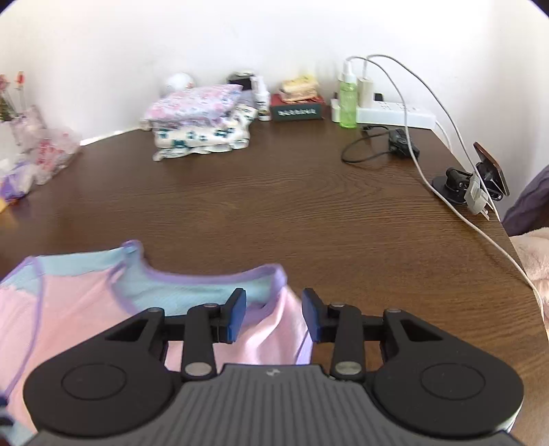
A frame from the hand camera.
camera distance difference the small box located at (296, 109) vs the spot at (257, 186):
132 mm.
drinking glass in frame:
No.
farther from camera (the spot at (412, 192) vs the spot at (172, 148)):
The spot at (172, 148).
